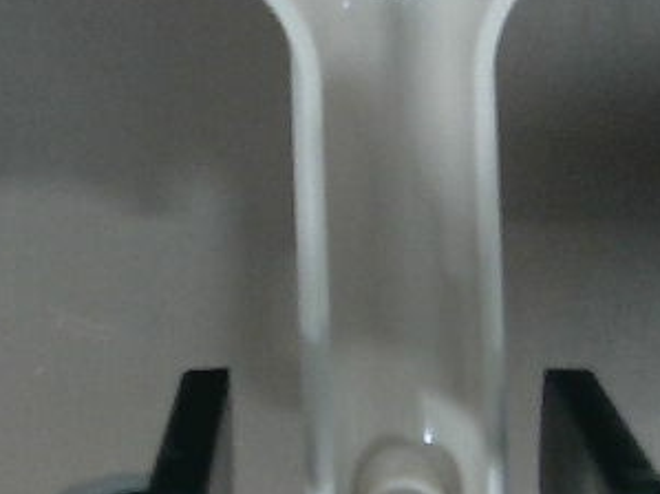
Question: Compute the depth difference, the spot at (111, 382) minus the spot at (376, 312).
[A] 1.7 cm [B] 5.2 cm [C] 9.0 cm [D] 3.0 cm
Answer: C

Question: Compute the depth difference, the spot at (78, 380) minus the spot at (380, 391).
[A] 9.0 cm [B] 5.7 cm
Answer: A

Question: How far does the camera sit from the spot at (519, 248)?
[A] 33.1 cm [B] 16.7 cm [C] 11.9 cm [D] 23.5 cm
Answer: D

